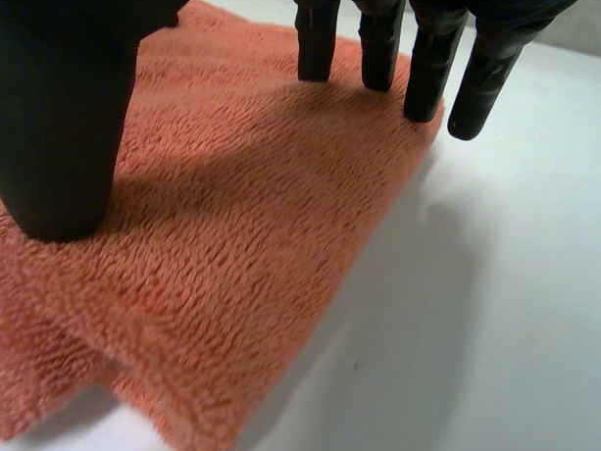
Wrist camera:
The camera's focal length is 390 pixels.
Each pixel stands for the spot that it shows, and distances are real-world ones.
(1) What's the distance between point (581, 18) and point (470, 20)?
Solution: 14.7 cm.
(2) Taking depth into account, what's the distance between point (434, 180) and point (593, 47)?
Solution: 42.3 cm.
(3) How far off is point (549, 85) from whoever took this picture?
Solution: 41.6 cm.
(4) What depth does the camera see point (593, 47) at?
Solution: 52.1 cm.
